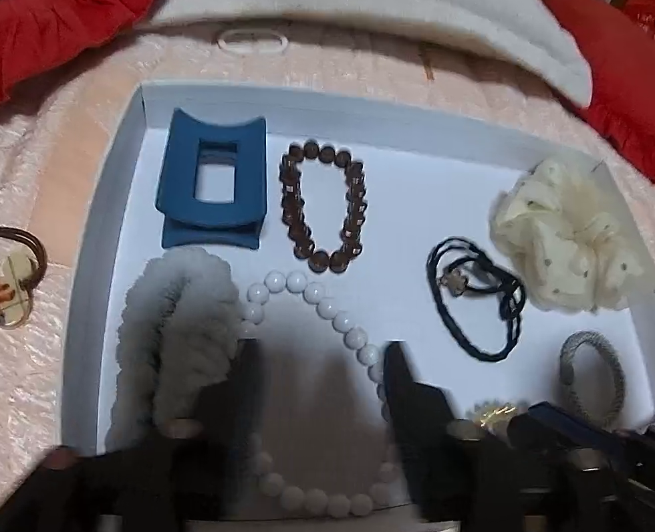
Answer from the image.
what is distance between the grey fuzzy scrunchie seen at x=172, y=347 and the spot at x=329, y=160
(Unit: inches)
About 5.7 in

Estimate the real-world distance between the spot at x=557, y=69 and the white tray seen at x=111, y=220. (Unit: inches)
About 14.5 in

Along the viewing direction, how far away is the spot at x=516, y=27, in inches?
About 10.9 in

If you measured straight from the spot at x=471, y=109 to the spot at x=470, y=145 with a ruler, what would you get, in inches?
About 2.7 in

Does the gap between the lens and the white tray seen at x=111, y=220 exceed 3 in?
Yep

What is the distance between the camera and the spot at x=557, y=69, in inches?
About 11.8 in

